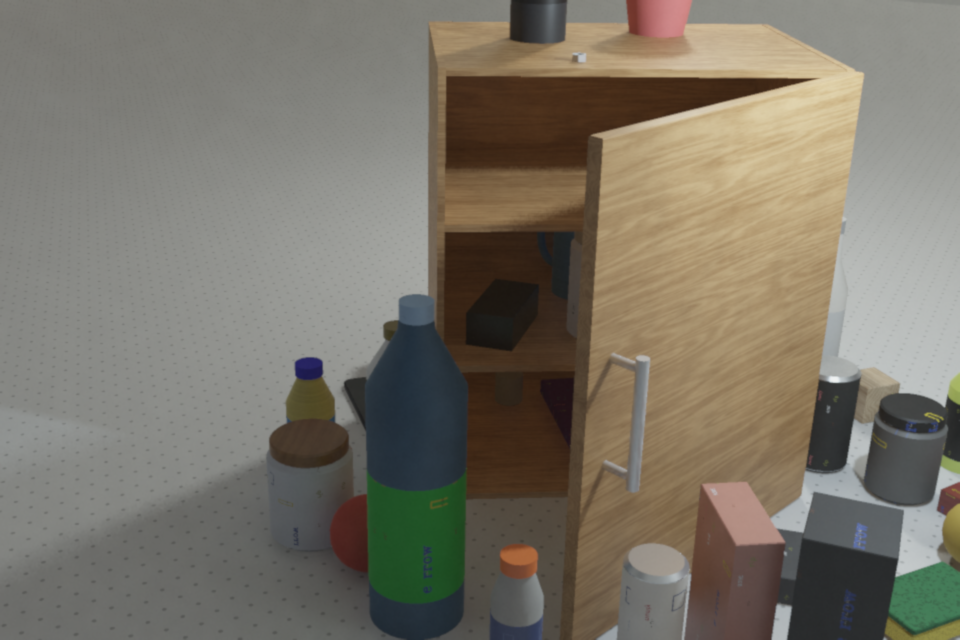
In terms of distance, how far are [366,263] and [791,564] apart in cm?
101.4

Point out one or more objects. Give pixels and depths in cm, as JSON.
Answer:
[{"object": "jar", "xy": [906, 449], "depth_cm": 124.0}]

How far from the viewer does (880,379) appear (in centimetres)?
144.8

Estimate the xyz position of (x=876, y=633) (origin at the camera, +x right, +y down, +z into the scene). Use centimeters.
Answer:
(29.9, 23.7, 87.8)

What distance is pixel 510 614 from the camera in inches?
36.73

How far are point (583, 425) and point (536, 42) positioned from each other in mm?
465

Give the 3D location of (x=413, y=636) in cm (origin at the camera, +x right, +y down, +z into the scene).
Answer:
(-6.0, 28.4, 104.2)

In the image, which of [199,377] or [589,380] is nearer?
[589,380]

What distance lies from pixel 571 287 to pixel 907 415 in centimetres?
38.3

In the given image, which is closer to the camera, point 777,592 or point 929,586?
point 777,592

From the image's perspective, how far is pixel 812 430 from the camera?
1312 millimetres

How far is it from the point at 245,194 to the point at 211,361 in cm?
77.9

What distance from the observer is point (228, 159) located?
252.0 centimetres

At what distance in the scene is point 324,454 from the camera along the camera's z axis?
1127mm

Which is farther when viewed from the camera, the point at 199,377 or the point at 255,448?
the point at 199,377

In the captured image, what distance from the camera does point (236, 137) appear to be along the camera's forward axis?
2.697 metres

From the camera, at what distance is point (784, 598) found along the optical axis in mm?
1100

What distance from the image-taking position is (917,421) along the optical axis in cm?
122.9
